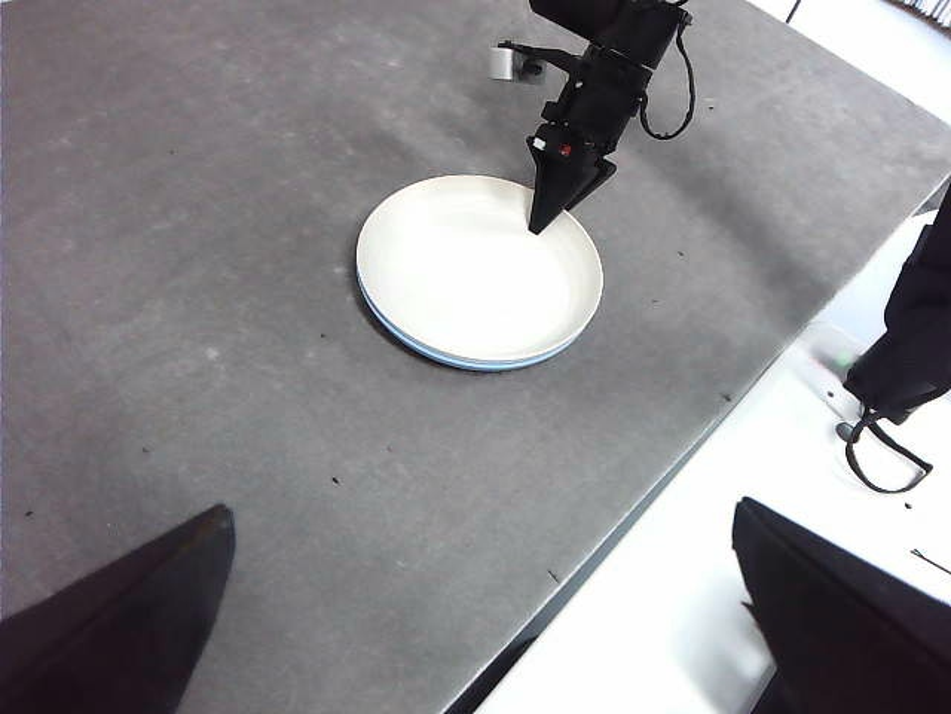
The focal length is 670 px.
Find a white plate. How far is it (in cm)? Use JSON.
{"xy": [480, 293], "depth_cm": 55.5}
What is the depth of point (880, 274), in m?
0.68
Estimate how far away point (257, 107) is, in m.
0.66
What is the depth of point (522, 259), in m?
0.58
